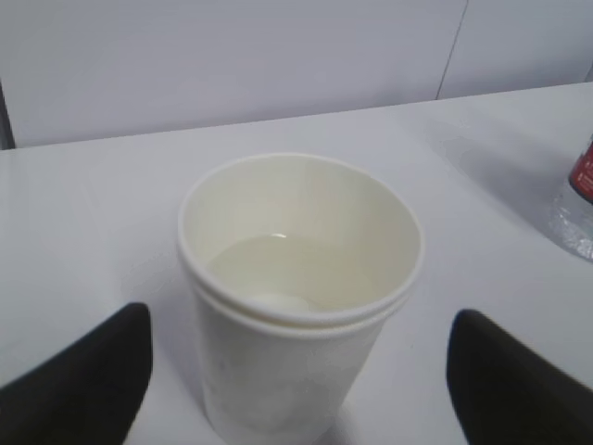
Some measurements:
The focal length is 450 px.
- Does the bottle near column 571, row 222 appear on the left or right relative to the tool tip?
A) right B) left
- A
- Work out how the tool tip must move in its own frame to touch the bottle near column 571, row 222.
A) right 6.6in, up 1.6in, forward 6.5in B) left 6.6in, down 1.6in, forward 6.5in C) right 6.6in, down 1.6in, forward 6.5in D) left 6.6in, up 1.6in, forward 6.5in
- C
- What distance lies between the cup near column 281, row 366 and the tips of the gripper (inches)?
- 0.5in
